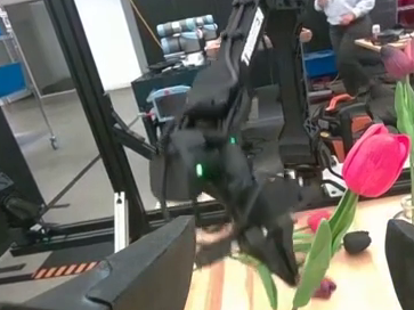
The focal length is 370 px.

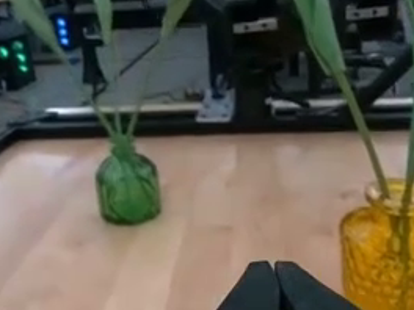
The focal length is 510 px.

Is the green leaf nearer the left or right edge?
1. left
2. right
1

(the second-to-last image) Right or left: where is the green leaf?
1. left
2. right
2

